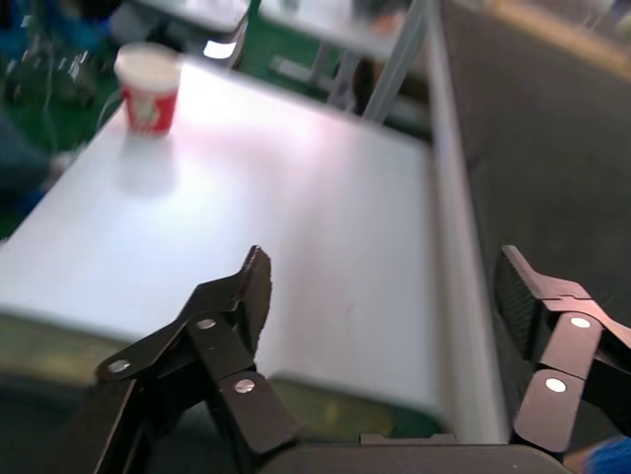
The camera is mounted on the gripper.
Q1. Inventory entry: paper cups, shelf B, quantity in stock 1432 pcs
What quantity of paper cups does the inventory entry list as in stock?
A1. The entry lists 1432 pcs of paper cups in stock.

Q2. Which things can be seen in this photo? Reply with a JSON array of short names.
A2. ["red and white cup", "white table", "black gripper fingers", "dark grey panel", "green floor"]

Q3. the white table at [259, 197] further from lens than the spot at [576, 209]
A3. yes

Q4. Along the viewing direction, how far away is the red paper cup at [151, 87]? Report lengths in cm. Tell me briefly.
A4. Around 58.3 cm.

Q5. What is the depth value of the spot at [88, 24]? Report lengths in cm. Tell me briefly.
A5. Its depth is about 175.8 cm.

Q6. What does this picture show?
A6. A black two-fingered gripper is held open above a white tabletop with a red and white cup near its far corner, beside a dark grey panel.

